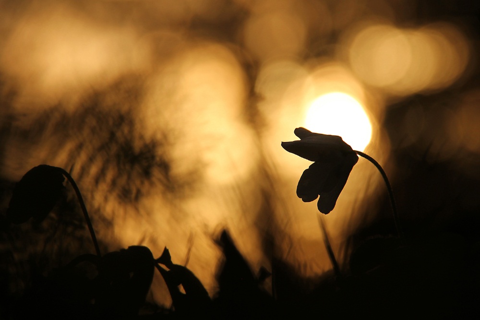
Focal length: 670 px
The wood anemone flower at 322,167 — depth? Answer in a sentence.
By my estimate, the wood anemone flower at 322,167 is 7.6 inches from the camera.
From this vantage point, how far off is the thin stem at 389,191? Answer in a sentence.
The camera is separated from the thin stem at 389,191 by 7.2 inches.
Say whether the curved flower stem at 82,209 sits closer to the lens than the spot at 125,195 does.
Yes.
